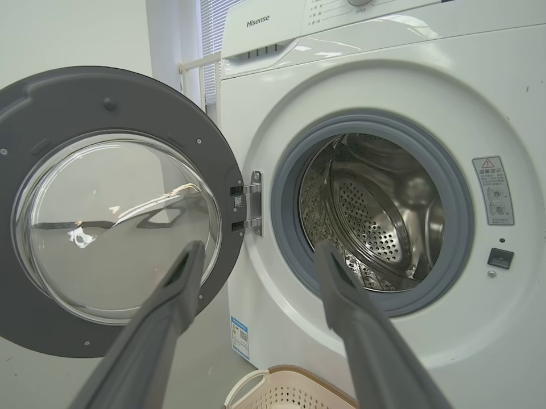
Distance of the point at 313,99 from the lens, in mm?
477 mm
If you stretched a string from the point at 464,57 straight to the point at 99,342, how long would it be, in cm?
64.1 cm
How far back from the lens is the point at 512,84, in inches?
12.0 in
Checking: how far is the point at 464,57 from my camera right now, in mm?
328 mm
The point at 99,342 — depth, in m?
0.427 m
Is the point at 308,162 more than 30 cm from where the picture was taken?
yes
